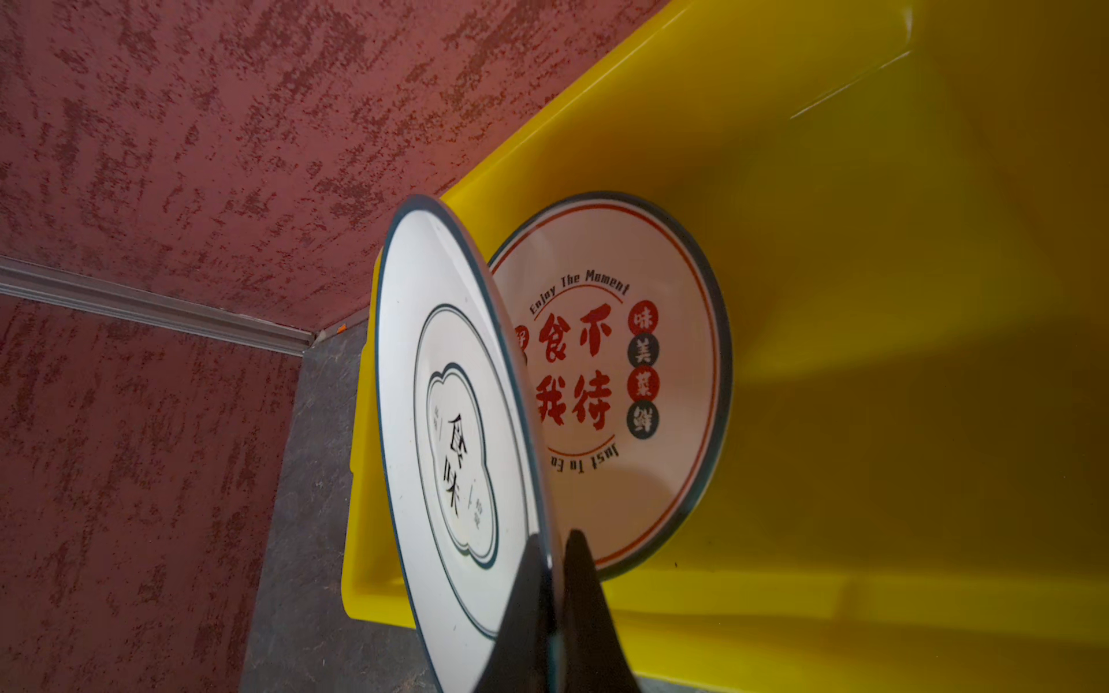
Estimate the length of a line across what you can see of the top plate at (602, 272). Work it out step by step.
Real size ≈ 17.2 cm
Opposite edges: (584, 195), (671, 533)
Apparent size = √((671 - 584)² + (533 - 195)²) = 349 px
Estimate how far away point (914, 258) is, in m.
0.173
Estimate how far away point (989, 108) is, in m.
0.153
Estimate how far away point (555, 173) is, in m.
0.246
